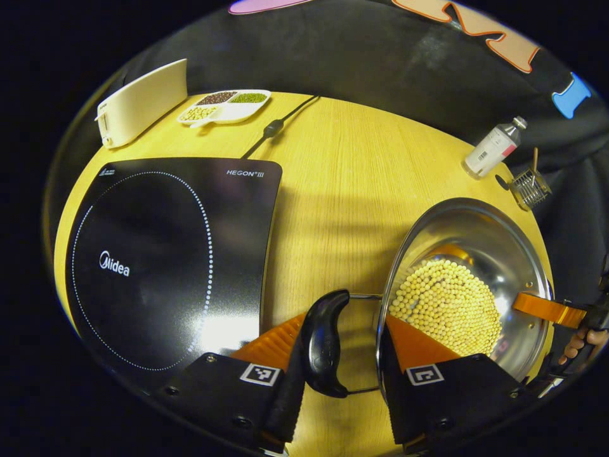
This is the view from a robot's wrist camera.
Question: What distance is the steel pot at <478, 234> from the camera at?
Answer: Roughly 0.166 metres

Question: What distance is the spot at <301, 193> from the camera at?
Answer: Roughly 0.221 metres

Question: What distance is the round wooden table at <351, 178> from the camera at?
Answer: Roughly 0.240 metres

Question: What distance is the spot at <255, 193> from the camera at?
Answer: Roughly 0.158 metres

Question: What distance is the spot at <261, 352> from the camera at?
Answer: Roughly 0.089 metres

